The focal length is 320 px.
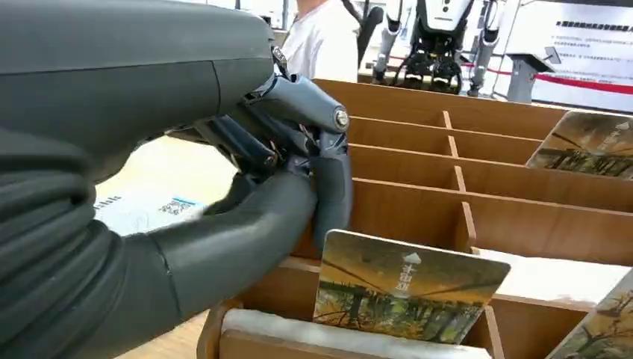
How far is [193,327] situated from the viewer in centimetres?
18.1

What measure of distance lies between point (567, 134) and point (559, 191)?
0.031 m

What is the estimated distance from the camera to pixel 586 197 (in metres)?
0.157

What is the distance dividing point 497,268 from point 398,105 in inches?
5.50

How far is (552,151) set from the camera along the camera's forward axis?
0.502ft

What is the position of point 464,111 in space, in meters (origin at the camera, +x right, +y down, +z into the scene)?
(0.089, -0.044, 0.199)

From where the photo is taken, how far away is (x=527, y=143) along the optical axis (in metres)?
0.176

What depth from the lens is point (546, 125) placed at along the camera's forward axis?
18.9 centimetres

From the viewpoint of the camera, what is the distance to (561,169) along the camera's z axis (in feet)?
0.520

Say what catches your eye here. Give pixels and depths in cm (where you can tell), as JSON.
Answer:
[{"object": "box", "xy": [478, 172], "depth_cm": 16.6}, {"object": "landscape", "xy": [407, 287]}]

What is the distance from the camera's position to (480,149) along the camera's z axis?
182mm

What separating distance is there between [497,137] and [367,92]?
0.271 feet

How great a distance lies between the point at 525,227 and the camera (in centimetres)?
15.0

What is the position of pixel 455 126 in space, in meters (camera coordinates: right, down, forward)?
(0.085, -0.035, 0.202)

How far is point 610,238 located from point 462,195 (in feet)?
0.232
